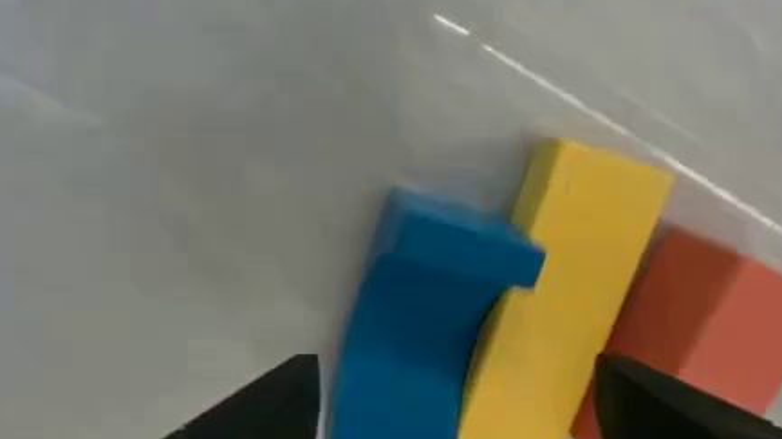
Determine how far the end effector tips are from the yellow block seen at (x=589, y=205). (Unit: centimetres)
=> Something like 4.7 centimeters.
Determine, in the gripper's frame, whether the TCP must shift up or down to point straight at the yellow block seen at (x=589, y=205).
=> Move the gripper up.
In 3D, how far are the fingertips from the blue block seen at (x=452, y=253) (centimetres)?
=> I estimate 2.9 centimeters.
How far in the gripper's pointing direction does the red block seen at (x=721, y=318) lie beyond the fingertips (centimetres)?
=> It's 2.0 centimeters.
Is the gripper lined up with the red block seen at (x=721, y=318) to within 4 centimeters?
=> no
